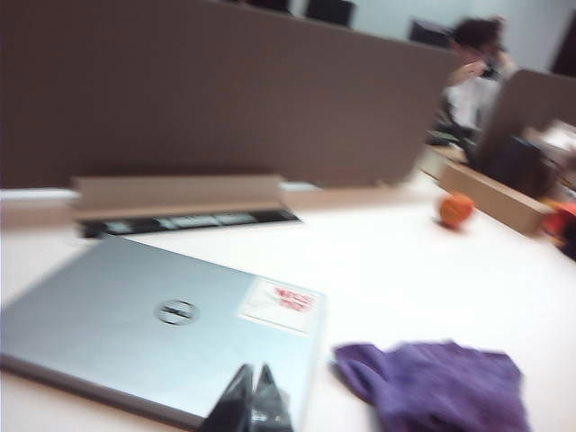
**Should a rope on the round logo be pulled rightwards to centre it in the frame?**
yes

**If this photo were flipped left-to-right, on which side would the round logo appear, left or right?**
right

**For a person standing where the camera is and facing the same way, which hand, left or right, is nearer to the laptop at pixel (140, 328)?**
left

